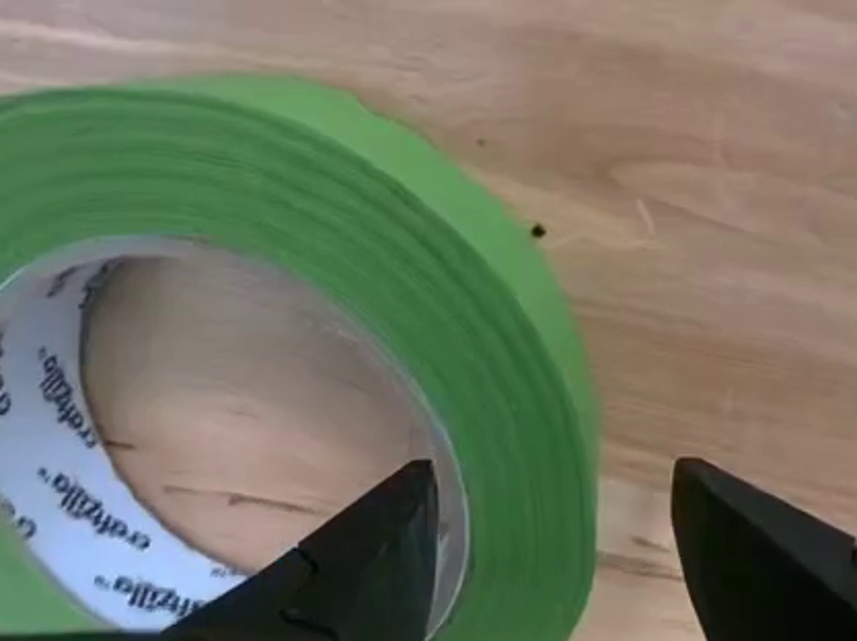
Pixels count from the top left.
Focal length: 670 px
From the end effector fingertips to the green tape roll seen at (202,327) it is 2.9 in.
